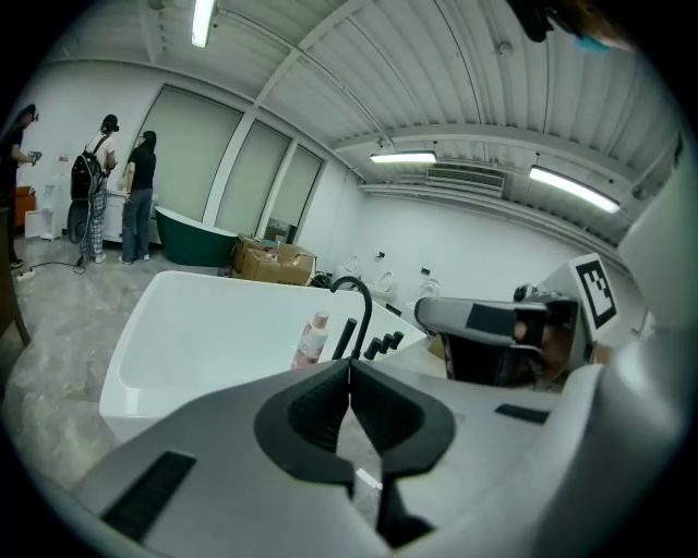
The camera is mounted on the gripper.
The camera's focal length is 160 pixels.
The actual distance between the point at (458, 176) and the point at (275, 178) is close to 3.4 m.
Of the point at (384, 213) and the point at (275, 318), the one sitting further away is the point at (384, 213).
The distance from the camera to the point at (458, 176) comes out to 2.3 m.
